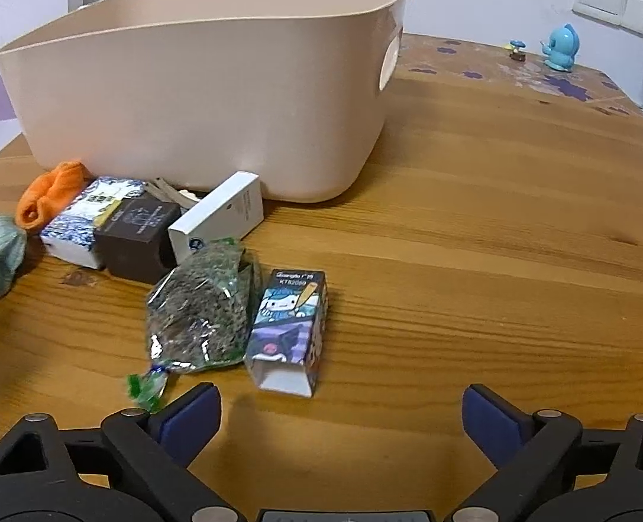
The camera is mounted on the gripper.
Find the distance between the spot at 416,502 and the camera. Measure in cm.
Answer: approx. 14.2 cm
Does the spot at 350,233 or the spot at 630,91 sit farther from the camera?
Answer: the spot at 630,91
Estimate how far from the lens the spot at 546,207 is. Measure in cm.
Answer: approx. 27.5 cm
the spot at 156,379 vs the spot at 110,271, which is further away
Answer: the spot at 110,271
